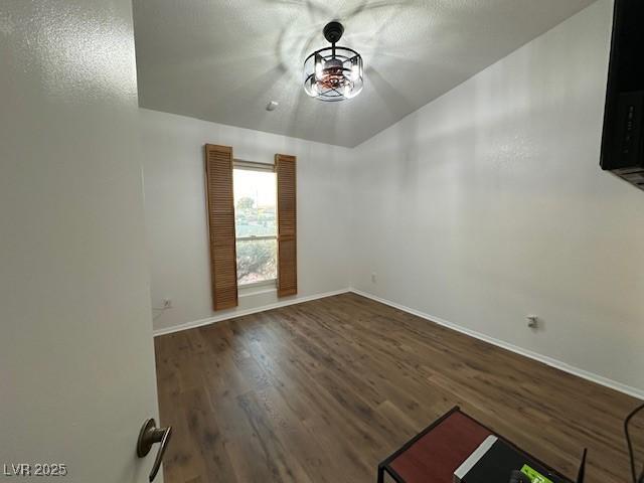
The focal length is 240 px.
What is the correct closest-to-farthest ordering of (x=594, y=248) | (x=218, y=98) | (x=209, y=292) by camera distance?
1. (x=594, y=248)
2. (x=218, y=98)
3. (x=209, y=292)

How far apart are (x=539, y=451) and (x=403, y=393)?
2.59 ft

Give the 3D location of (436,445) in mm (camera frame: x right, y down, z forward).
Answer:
(494, 882, 1030)

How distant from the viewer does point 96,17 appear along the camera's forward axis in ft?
1.41

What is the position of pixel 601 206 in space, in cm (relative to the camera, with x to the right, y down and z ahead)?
(223, -28, 190)

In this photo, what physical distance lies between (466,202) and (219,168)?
299 centimetres

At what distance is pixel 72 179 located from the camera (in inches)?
14.0

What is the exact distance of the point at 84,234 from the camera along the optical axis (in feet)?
1.24

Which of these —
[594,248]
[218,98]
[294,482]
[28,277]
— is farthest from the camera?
[218,98]

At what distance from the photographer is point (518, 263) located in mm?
2350

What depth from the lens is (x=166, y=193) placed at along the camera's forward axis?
2779 mm

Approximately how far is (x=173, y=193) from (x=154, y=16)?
1.64 meters

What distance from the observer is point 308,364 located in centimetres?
222

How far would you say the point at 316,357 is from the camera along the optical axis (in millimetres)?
2336

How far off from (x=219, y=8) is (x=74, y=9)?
72.6 inches

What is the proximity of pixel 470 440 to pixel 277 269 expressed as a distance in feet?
9.69

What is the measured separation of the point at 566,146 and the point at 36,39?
3.04m

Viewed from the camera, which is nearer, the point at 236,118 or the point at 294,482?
the point at 294,482

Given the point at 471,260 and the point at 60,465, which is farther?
the point at 471,260

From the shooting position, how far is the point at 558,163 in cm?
208

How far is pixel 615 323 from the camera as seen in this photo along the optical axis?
6.14ft

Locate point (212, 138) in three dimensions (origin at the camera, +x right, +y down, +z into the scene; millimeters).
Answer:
(-1374, -1298, 2996)
